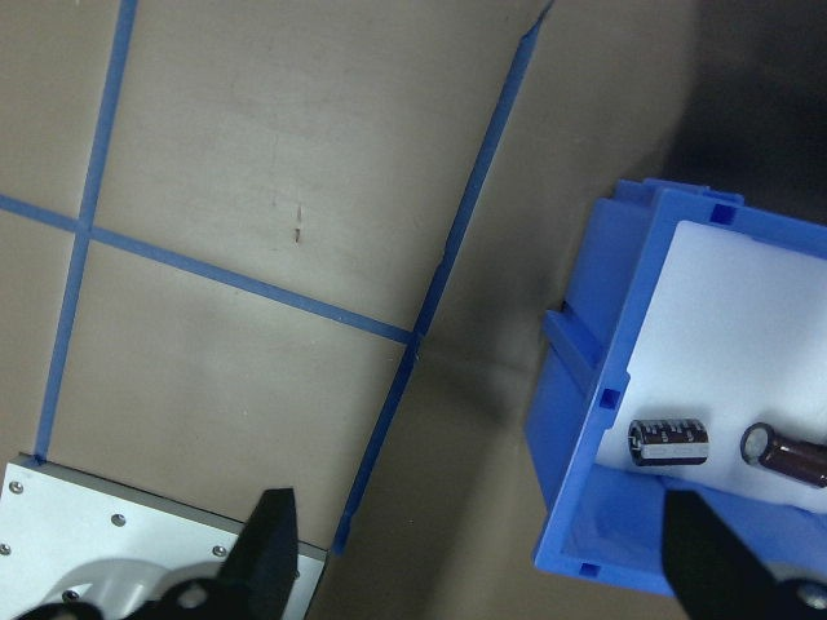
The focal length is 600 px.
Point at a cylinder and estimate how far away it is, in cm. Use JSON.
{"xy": [799, 459], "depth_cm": 38.5}
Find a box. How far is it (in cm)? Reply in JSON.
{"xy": [601, 530], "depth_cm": 34.3}
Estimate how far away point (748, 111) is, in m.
0.378
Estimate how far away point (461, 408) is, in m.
0.438
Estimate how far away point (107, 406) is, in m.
0.444
